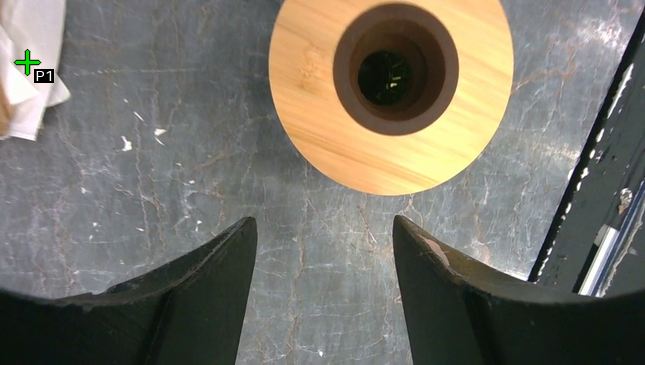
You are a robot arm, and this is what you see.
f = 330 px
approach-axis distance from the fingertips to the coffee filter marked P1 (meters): 0.113
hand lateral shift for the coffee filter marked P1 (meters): 0.189 to the left
